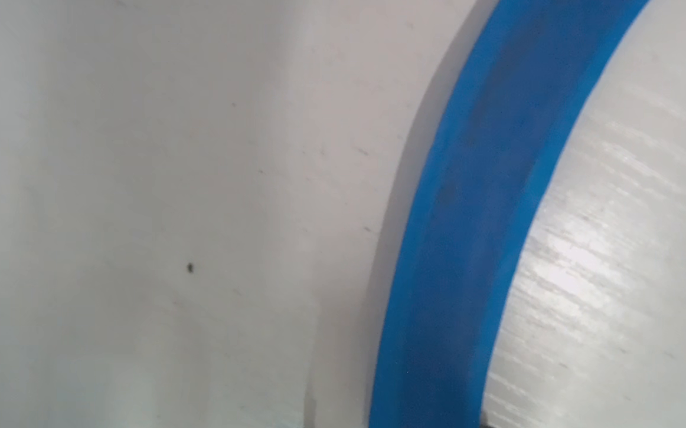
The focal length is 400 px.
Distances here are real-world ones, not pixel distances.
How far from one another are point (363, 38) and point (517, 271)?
5.1 cm

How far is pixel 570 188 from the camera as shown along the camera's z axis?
7.3cm

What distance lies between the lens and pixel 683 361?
0.251 feet

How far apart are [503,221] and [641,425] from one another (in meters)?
0.052

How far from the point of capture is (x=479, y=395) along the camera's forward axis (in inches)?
3.12

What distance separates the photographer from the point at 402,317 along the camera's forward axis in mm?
79

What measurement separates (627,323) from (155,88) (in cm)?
10.2

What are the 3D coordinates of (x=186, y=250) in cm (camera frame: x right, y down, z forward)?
(-3.2, 0.7, 8.3)

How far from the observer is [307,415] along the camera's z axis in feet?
0.286

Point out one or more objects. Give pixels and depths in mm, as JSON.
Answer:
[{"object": "blue-bladed sickle", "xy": [509, 130], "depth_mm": 71}]

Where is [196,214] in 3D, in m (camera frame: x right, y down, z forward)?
(-0.029, 0.000, 0.081)

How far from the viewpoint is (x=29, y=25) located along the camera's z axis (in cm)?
7.8

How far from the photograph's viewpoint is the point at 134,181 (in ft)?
0.267

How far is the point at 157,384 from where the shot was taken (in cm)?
8.9

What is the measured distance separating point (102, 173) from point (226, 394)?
0.050m
